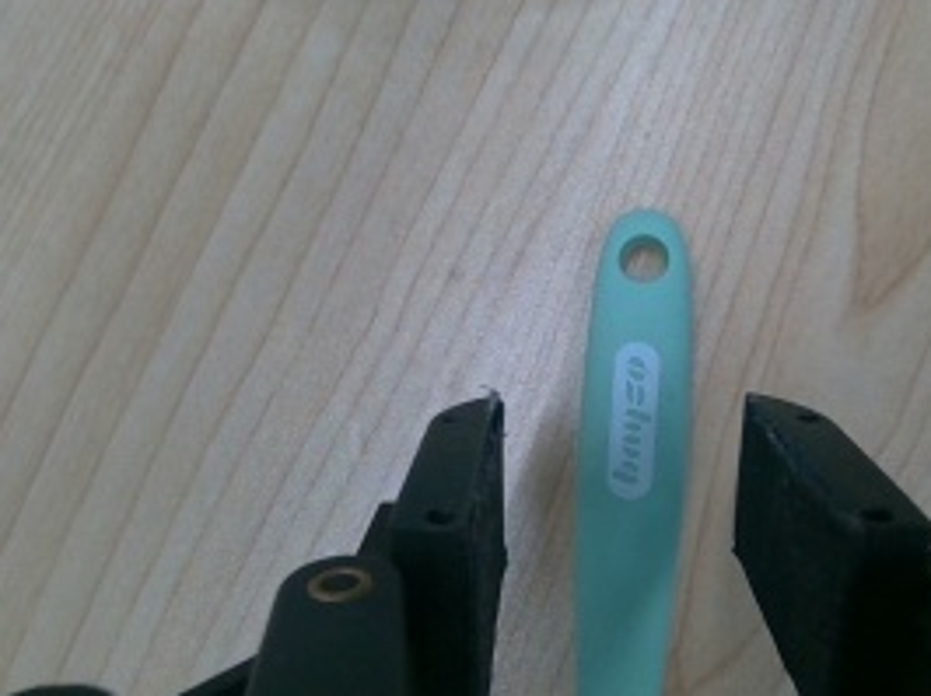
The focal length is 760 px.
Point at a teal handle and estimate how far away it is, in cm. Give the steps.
Position in the image: (638, 358)
Edge pixels: (578, 520), (679, 526)
Size in the image = √((679 − 578)² + (526 − 520)²) = 101 px
Actual size ≈ 1.6 cm
Depth = focal length × actual size / size in the image = 760 × 1.6 / 101 = 12.0 cm
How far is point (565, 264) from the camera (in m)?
0.13
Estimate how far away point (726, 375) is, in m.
0.13
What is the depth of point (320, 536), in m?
0.13
